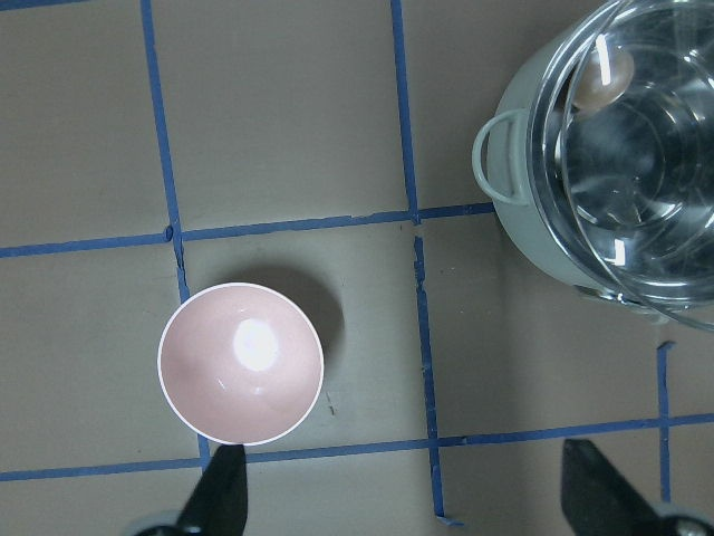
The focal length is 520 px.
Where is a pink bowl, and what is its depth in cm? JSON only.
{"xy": [241, 365], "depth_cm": 52.8}
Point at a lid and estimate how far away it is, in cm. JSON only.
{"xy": [638, 117], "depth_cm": 46.2}
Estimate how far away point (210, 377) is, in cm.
51.7
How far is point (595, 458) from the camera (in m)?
0.13
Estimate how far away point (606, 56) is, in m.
0.42
